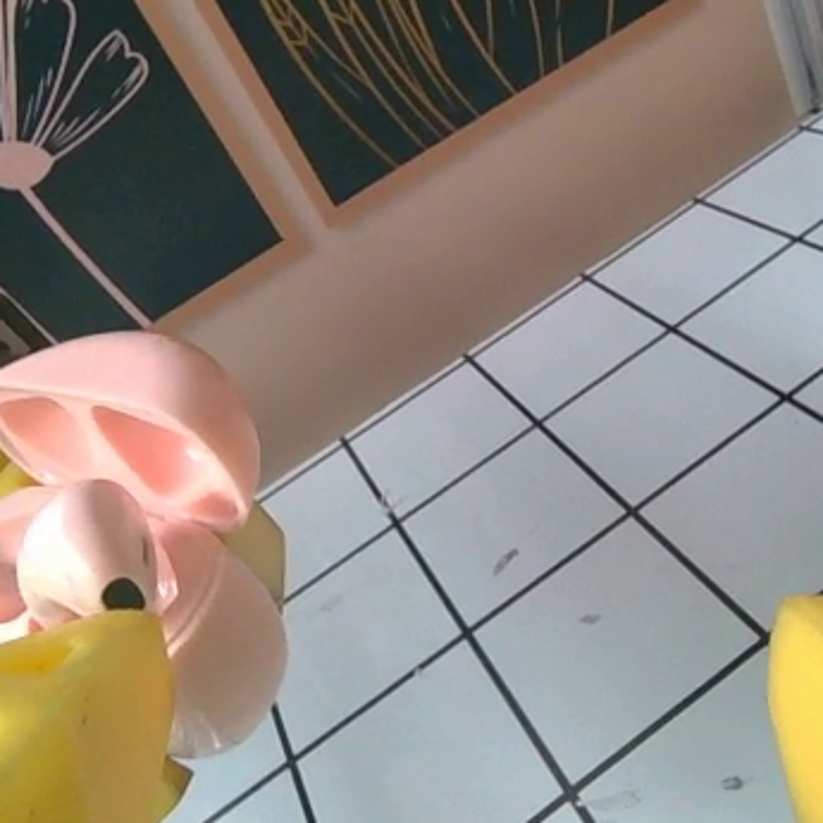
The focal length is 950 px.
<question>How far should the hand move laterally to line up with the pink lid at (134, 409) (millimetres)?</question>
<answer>37 millimetres to the left.</answer>
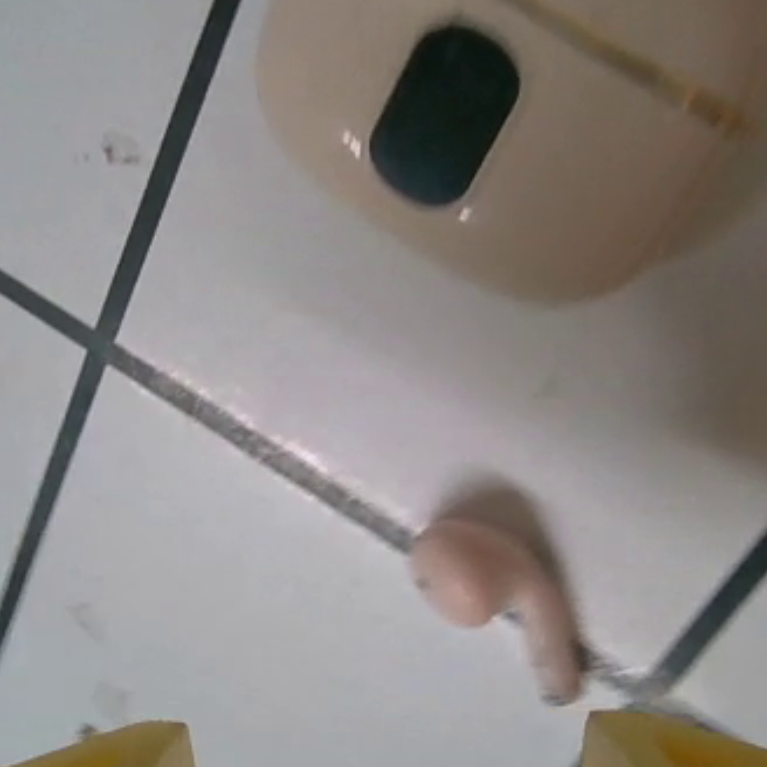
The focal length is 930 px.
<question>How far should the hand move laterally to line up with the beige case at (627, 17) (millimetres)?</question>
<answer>23 millimetres to the right.</answer>
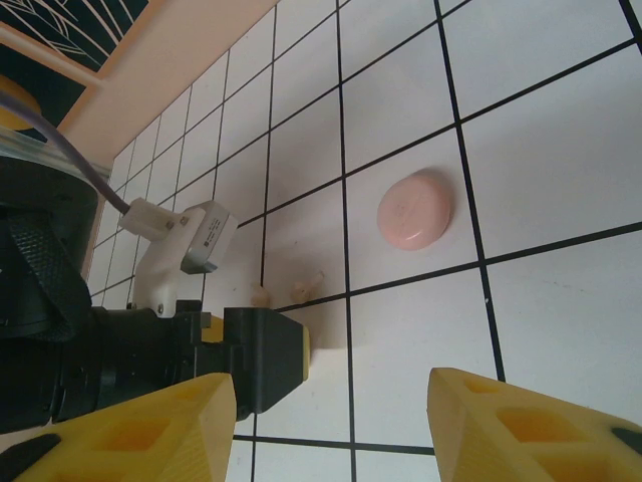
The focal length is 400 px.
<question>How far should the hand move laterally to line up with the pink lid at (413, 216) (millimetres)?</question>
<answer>55 millimetres to the right.</answer>
